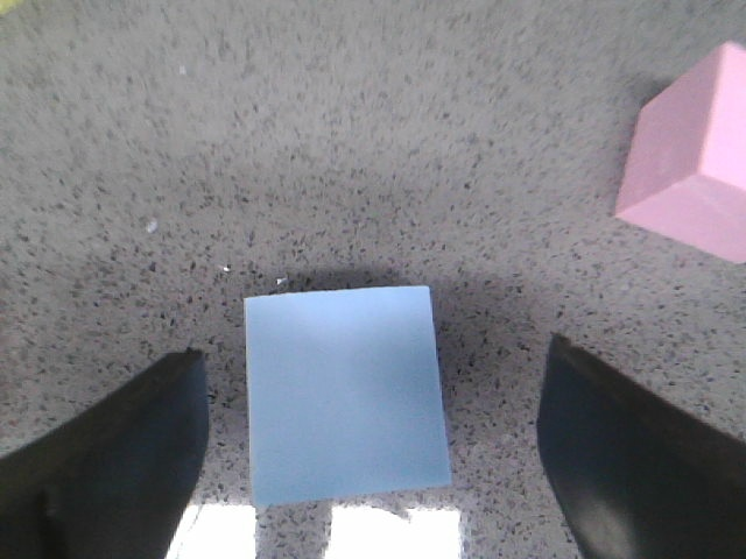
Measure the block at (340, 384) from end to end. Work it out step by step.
Actual span ≈ 6.1 cm
Edge pixels: (330, 291), (352, 495)
Span in pixels = √((352 − 330)² + (495 − 291)²) = 205 px
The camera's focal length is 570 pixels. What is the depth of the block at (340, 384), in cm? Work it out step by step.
Distance from the camera = focal length × actual span / span in pixels = 570 × 6.1 / 205 = 17.0 cm
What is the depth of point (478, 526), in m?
0.230
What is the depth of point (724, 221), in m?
0.235
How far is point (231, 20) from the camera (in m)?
0.268
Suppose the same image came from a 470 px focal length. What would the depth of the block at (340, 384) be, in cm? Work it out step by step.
Distance from the camera = focal length × actual span / span in pixels = 470 × 6.1 / 205 = 14.0 cm
